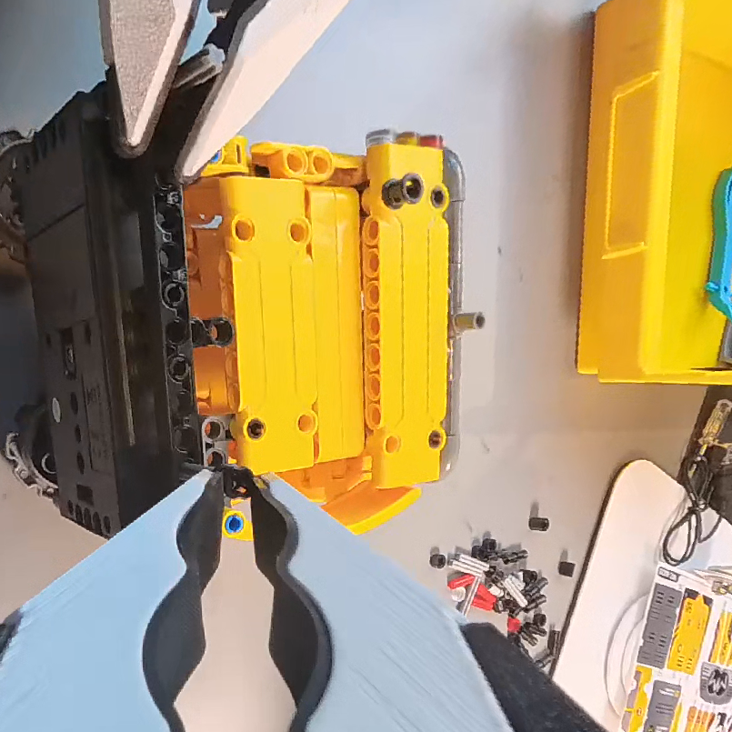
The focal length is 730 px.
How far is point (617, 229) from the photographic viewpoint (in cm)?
42.0

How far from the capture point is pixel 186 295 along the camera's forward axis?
176 millimetres

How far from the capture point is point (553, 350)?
0.438m

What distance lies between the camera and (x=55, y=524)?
248mm

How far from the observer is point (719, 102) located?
0.544 metres

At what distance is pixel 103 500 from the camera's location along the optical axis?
180 mm

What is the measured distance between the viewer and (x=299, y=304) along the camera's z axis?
197 millimetres

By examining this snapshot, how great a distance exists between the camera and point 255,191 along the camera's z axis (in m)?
0.191
